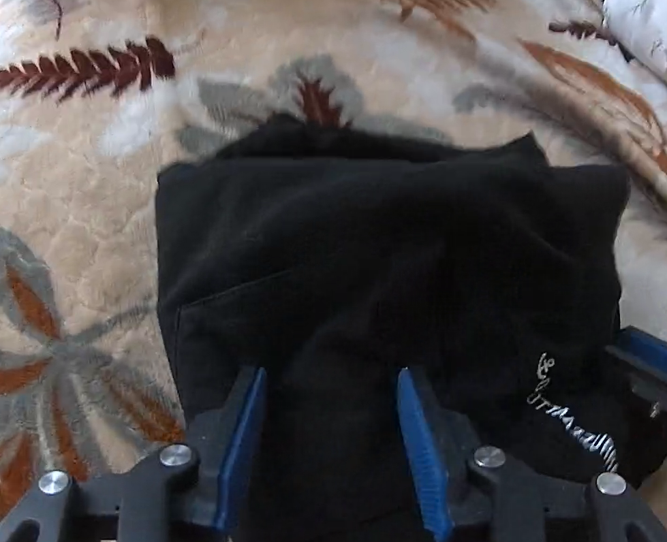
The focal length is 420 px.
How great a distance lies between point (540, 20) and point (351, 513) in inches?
16.98

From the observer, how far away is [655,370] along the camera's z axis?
0.396 feet

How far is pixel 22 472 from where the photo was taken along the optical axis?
4.47 inches

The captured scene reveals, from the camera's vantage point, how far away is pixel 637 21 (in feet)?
0.913

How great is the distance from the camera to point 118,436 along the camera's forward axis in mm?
128

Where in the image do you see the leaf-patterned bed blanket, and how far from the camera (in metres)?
(63,140), 0.188 metres

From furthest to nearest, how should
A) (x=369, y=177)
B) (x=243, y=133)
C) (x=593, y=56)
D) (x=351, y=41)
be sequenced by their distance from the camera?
(x=593, y=56) > (x=351, y=41) > (x=243, y=133) > (x=369, y=177)

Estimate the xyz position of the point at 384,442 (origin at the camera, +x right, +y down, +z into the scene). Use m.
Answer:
(0.014, 0.047, 0.107)

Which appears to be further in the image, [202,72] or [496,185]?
[202,72]

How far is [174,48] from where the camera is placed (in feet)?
0.756

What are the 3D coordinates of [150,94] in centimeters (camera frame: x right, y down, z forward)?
(-10.5, -10.1, 20.8)

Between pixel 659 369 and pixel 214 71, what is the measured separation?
27.7cm

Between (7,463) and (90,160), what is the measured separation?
0.489ft

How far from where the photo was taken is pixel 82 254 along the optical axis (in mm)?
159

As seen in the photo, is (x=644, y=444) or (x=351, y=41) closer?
(x=644, y=444)

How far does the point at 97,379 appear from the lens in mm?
137

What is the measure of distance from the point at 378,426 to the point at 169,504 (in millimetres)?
64

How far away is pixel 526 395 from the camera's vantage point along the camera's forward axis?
0.402 feet
